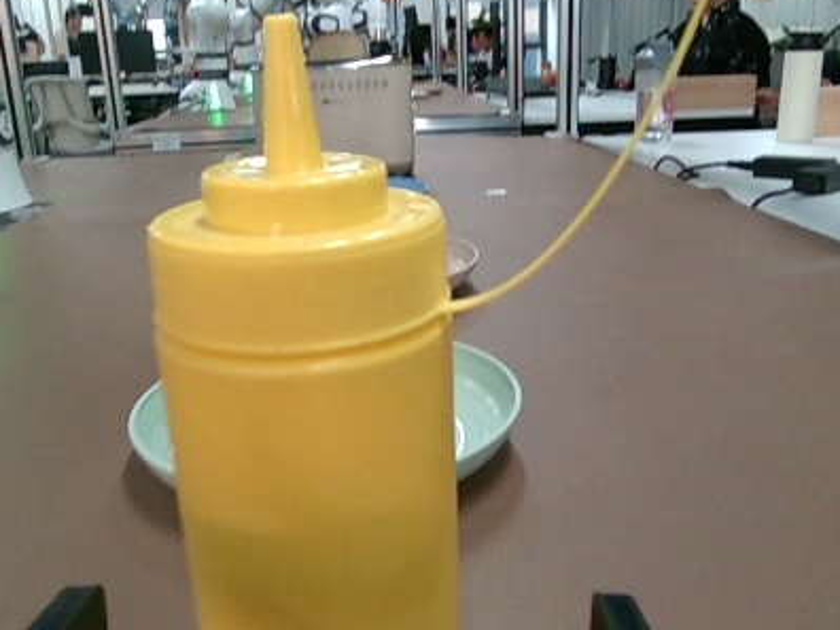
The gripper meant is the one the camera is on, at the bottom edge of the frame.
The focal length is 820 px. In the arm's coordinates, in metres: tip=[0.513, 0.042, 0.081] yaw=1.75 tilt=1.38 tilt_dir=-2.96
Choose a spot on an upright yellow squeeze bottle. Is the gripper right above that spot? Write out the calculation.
Upright yellow squeeze bottle: pixel (310, 435)
Spot straight below the gripper: (356, 610)
Error right in the image ~ -0.006 m
Error up in the image ~ 0.001 m
Image right, in the arm's axes = (cos(yaw), sin(yaw)) = (cos(1.75), sin(1.75)) = (-0.178, 0.984)
Image up, in the arm's axes = (-sin(yaw), cos(yaw)) = (-0.984, -0.178)
Move = error right * image right + error up * image up = -0.006 * (-0.178, 0.984) + 0.001 * (-0.984, -0.178) = (0.000, -0.006) m
Target = tip + move = (0.513, 0.042) + (0.000, -0.006) = (0.513, 0.036) m
Length of the move = sqrt(0.000**2 + (-0.006)**2) = 0.006 m
Lined up (within 0.02 m)? 0.006 < 0.02, so yes
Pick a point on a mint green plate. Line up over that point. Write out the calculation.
Mint green plate: pixel (486, 408)
Spot straight below the gripper: (356, 610)
Error right in the image ~ 0.051 m
Error up in the image ~ 0.259 m
Image right, in the arm's axes = (cos(yaw), sin(yaw)) = (cos(1.75), sin(1.75)) = (-0.178, 0.984)
Image up, in the arm's axes = (-sin(yaw), cos(yaw)) = (-0.984, -0.178)
Move = error right * image right + error up * image up = 0.051 * (-0.178, 0.984) + 0.259 * (-0.984, -0.178) = (-0.264, 0.004) m
Target = tip + move = (0.513, 0.042) + (-0.264, 0.004) = (0.249, 0.046) m
Length of the move = sqrt((-0.264)**2 + 0.004**2) = 0.264 m
Lined up before moving (within 0.02 m)? 0.264 >= 0.02, so no
